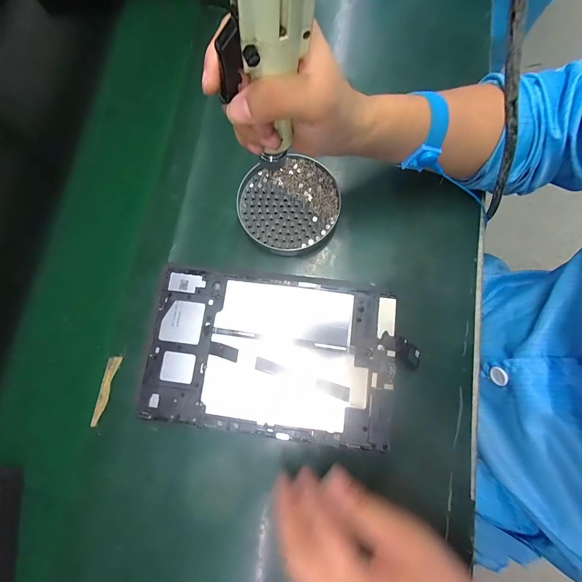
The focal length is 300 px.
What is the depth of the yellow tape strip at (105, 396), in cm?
31.1
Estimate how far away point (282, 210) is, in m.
0.33
